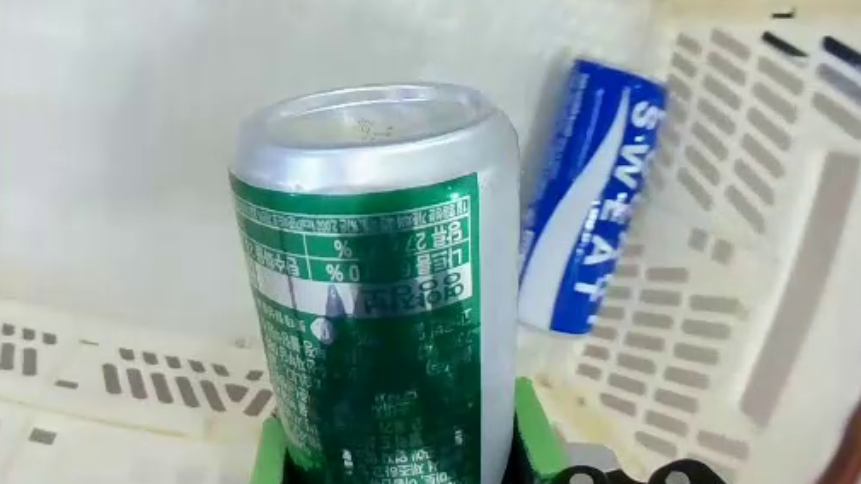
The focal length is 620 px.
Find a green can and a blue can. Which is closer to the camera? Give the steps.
Green can: at (381, 379), depth ≈ 9.6 cm
Blue can: at (595, 218), depth ≈ 27.4 cm
Compare the depths: 9.6 < 27.4
Closer: green can
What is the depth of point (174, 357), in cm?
28.7
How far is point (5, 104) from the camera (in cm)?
26.6
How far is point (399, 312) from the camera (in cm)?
9.2
